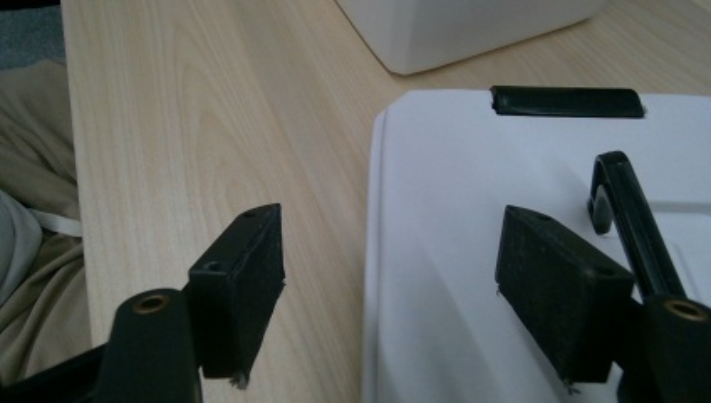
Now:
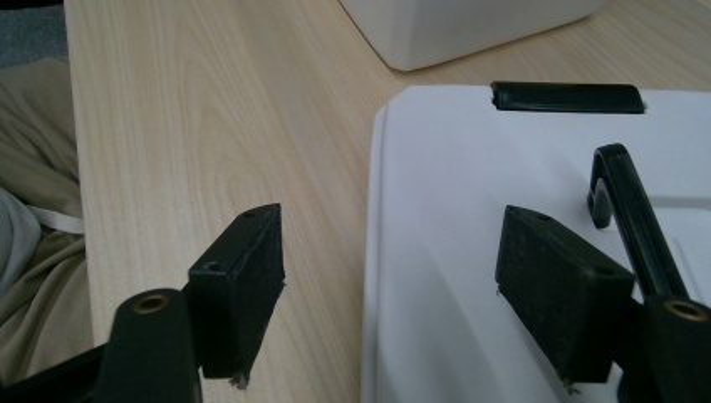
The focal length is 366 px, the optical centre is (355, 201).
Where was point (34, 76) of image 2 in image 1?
[32, 79]
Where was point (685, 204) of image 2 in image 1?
[685, 209]
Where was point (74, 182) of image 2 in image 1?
[74, 186]
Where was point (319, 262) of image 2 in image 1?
[319, 268]
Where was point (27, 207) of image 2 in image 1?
[29, 210]
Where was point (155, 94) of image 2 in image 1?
[153, 99]
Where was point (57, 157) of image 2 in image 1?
[57, 161]
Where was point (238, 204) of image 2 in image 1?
[237, 209]
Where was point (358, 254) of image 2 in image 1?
[357, 260]
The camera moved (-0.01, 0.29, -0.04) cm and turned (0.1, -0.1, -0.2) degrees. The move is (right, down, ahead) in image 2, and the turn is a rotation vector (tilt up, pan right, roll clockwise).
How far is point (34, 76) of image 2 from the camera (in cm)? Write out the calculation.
In image 1: (32, 79)
Lens distortion: small
With the camera's turn undone = (32, 79) rotated by (-0.1, 0.1, 0.2) degrees = (34, 79)
Disparity in y = 79 - 76 = 3 px, too small to triangulate
Estimated depth ≈ 30.8 cm
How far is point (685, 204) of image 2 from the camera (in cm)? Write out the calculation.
In image 1: (685, 209)
Lens distortion: small
With the camera's turn undone = (685, 209) rotated by (-0.1, 0.1, 0.2) degrees = (686, 211)
Disparity in y = 211 - 204 = 7 px, too small to triangulate
Estimated depth ≈ 14.6 cm
